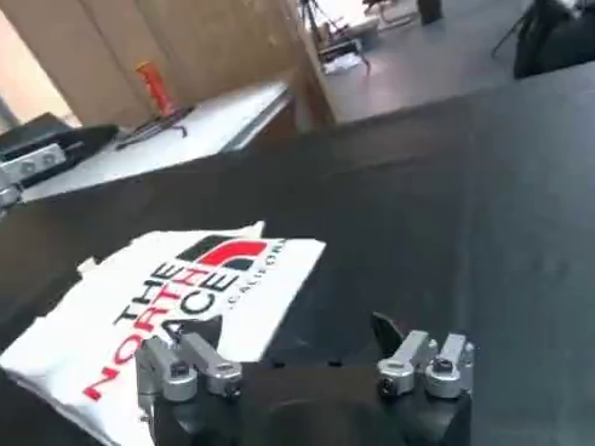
1. Is the distance from the camera to the spot at pixel <499, 130> greater than the distance to the spot at pixel <544, 64>?
[A] Yes [B] No
[B] No
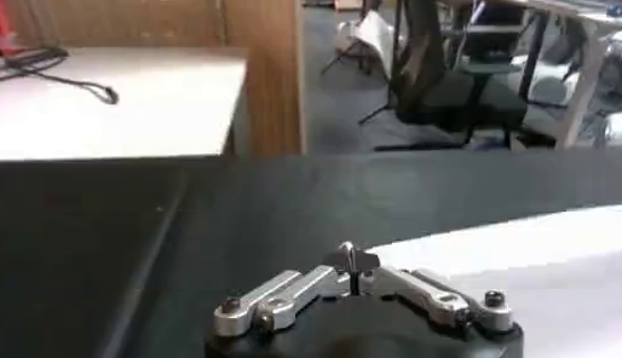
2. Is the distance from the camera to the spot at pixel <347, 98> greater than the distance to the spot at pixel <148, 292>?
[A] Yes [B] No
[A] Yes
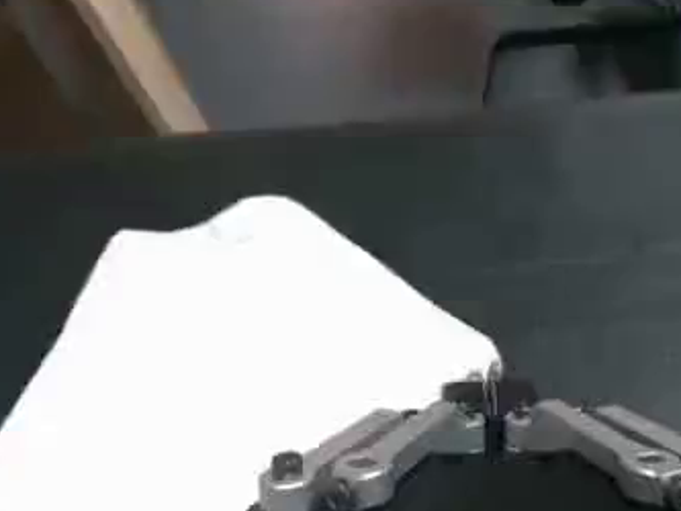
3. Is the distance from the camera to the spot at pixel <407, 160> greater than the distance to the spot at pixel <207, 413>?
[A] Yes [B] No
[A] Yes
